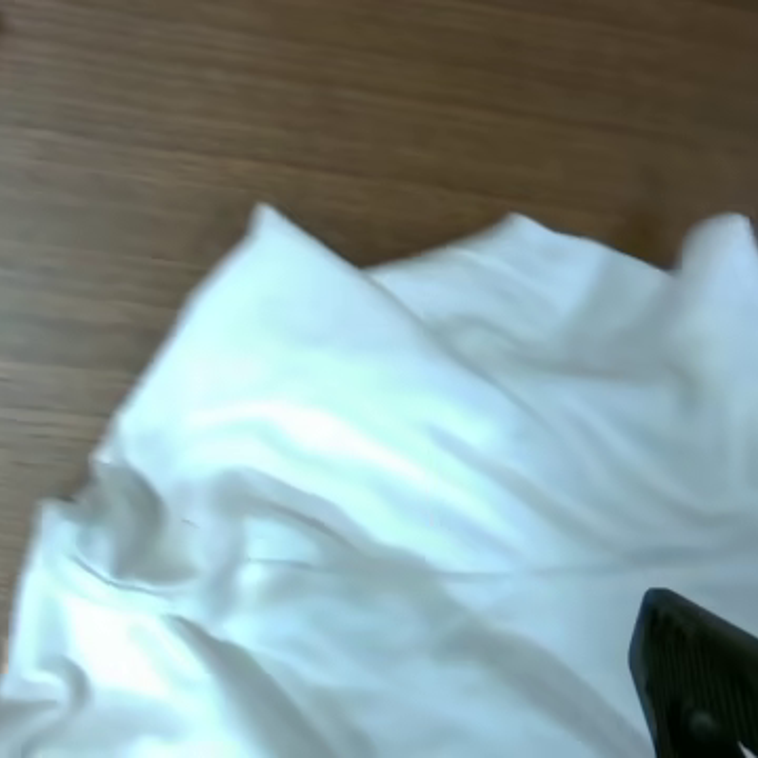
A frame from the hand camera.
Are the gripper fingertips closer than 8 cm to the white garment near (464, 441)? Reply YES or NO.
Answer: NO
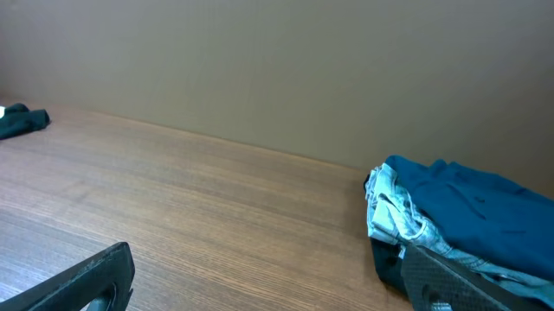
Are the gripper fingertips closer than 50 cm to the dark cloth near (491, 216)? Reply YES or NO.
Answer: YES
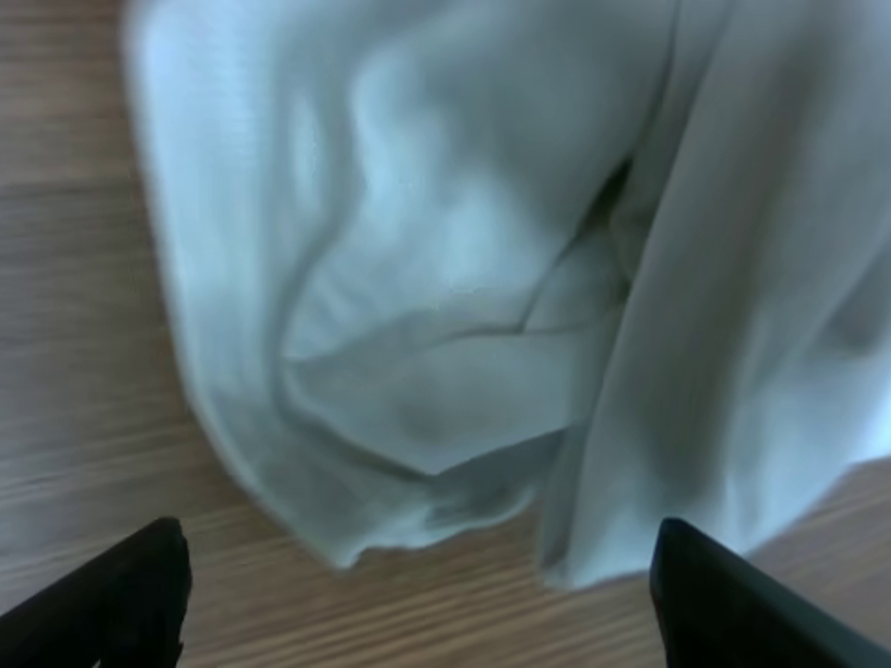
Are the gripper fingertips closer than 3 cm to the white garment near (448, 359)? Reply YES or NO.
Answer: NO
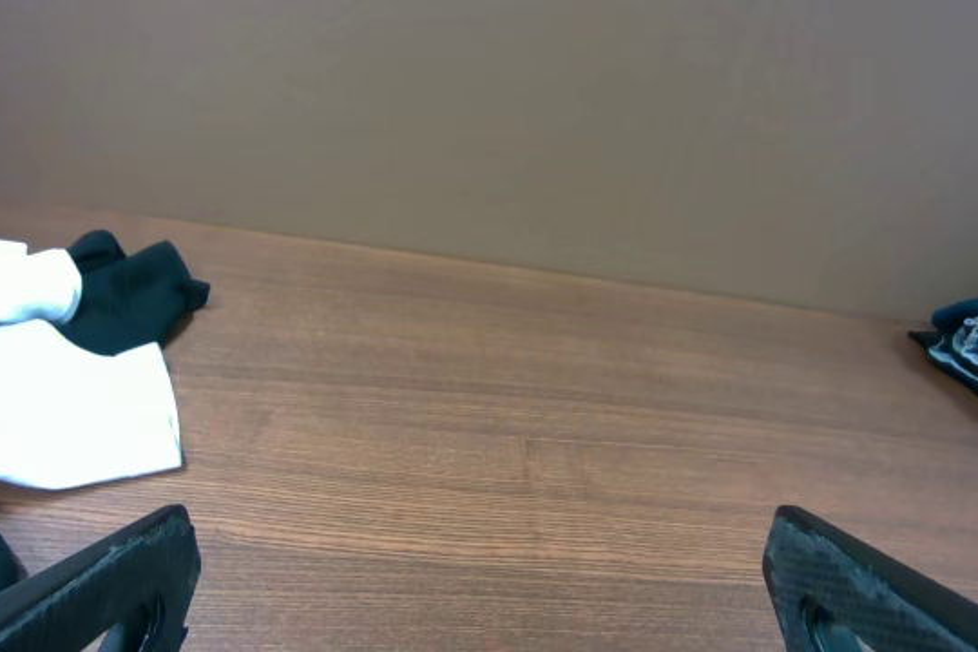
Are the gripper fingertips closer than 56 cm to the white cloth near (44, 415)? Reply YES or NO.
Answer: YES
